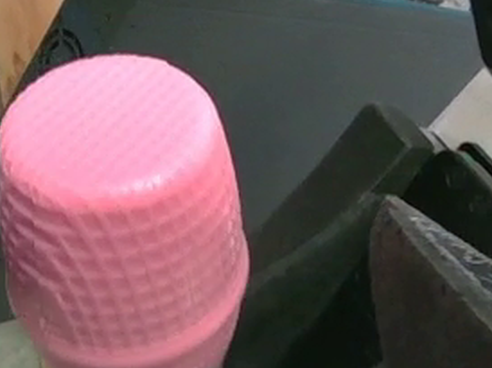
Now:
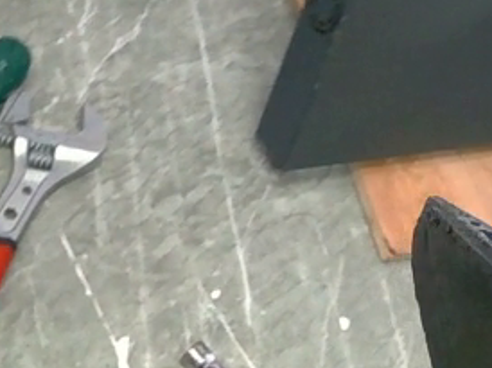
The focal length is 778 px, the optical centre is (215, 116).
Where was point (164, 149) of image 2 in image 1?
out of view
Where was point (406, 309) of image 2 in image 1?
out of view
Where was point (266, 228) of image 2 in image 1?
out of view
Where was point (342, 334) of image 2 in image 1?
out of view
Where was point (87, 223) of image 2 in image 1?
out of view
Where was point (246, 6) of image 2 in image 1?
out of view
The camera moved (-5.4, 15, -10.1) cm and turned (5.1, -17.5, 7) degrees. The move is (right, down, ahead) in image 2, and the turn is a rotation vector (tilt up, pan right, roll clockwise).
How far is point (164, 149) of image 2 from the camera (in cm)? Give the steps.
Same point in image 1: out of view, so can't triangulate
Depth by eye ≈ 59.3 cm
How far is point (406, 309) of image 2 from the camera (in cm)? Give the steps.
Same point in image 1: out of view, so can't triangulate
Depth by eye ≈ 61.4 cm
